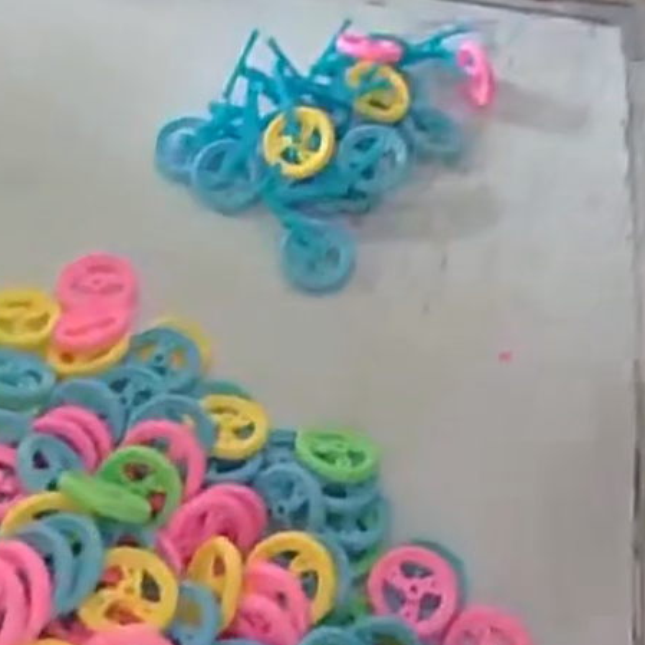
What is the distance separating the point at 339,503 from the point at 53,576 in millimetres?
101

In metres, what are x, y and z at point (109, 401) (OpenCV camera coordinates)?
(-0.073, 0.027, 0.364)

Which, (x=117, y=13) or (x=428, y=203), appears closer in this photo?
(x=428, y=203)

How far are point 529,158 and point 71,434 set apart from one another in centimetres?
23.9

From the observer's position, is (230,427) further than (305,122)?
No

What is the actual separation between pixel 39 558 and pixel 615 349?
10.41 inches

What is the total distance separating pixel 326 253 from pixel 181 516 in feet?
0.447

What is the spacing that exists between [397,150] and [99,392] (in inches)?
6.51

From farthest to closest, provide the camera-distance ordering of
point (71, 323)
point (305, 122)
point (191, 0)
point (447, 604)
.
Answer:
point (191, 0) > point (305, 122) > point (71, 323) > point (447, 604)

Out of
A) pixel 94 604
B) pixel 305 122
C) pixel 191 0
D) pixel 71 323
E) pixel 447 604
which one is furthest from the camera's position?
pixel 191 0

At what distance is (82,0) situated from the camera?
544 mm

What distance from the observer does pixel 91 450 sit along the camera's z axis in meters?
0.350

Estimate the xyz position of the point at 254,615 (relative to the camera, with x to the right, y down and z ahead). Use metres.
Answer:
(-0.020, 0.089, 0.324)

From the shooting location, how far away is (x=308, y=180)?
439 mm

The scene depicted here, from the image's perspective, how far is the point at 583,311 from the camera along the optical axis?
1.487 ft

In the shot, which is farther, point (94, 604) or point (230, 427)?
point (230, 427)

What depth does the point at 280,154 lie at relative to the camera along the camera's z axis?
0.438m

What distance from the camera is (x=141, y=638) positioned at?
300 millimetres

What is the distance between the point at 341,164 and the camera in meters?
0.442

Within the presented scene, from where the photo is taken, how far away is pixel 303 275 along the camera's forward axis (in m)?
0.425

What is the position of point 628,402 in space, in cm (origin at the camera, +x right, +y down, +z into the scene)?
(13.3, 3.5, 46.2)

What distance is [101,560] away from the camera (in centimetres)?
31.5

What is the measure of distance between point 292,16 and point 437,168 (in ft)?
0.465
